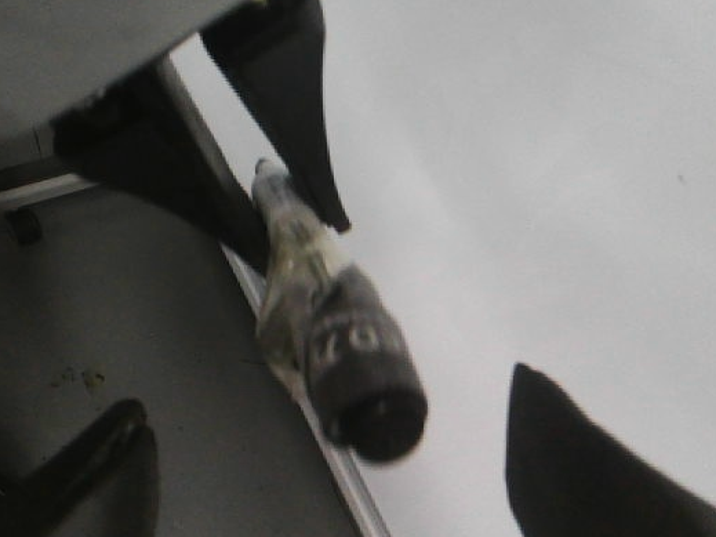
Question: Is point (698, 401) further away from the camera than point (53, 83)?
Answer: yes

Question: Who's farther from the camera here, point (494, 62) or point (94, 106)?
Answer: point (494, 62)

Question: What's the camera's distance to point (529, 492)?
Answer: roughly 10.8 cm

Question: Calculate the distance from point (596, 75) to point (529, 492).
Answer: roughly 26.1 cm

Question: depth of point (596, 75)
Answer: roughly 32.2 cm

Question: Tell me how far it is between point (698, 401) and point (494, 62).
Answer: roughly 18.5 cm

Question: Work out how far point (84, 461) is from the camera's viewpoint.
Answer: roughly 8.8 cm

